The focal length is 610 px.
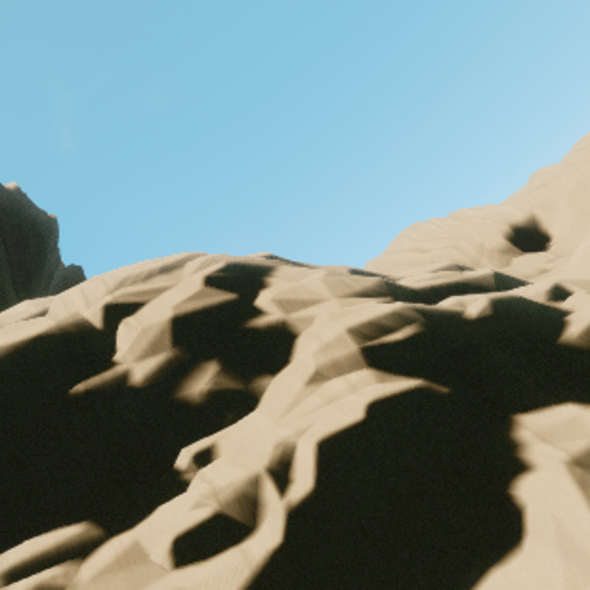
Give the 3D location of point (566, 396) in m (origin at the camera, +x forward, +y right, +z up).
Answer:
(12.82, 4.70, -1.68)

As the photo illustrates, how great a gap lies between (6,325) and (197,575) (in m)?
7.64

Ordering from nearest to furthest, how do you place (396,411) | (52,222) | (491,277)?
1. (396,411)
2. (491,277)
3. (52,222)

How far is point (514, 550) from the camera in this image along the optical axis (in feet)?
34.7

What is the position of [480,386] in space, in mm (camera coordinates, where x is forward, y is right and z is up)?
(12765, 3249, -1574)

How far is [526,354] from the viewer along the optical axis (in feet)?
44.7

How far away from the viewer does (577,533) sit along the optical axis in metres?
10.4

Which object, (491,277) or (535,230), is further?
(535,230)

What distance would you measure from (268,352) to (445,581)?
517 centimetres

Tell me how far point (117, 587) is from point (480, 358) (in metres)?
7.82

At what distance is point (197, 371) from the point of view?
13286mm

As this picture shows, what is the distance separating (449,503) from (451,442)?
3.75ft

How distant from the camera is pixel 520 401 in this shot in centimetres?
1275

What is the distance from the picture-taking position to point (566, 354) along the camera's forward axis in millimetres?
13571

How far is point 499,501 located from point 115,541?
6.18 metres

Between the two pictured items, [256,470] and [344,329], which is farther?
[344,329]

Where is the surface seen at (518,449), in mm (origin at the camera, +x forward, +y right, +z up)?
(11752, 3523, -2444)

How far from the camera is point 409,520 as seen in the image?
36.4ft

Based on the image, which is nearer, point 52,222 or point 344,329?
point 344,329

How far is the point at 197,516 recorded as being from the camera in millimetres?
10239

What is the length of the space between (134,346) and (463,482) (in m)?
6.76

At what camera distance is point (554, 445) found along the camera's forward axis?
1179 centimetres

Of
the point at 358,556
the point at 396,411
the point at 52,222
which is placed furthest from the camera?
the point at 52,222
